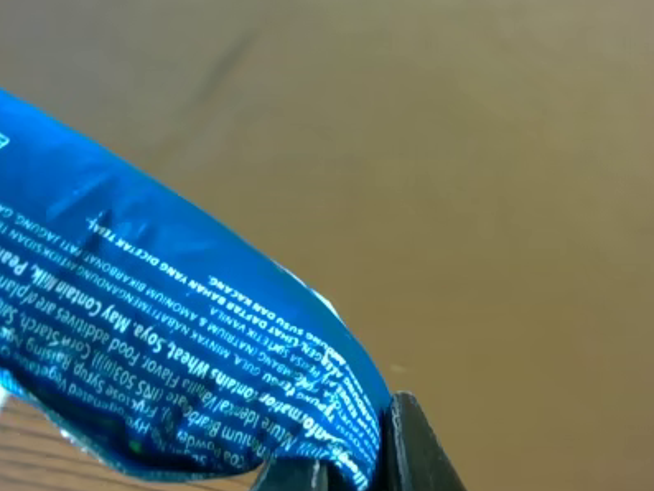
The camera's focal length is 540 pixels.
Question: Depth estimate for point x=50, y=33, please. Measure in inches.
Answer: Roughly 8.1 in.

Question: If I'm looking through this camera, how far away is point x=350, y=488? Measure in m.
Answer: I'd estimate 0.074 m.

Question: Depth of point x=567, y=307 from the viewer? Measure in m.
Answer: About 0.322 m.

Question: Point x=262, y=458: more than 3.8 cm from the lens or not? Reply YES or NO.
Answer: YES.

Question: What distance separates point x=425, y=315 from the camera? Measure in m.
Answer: 0.309 m from the camera.

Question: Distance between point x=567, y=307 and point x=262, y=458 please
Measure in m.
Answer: They're about 0.290 m apart.

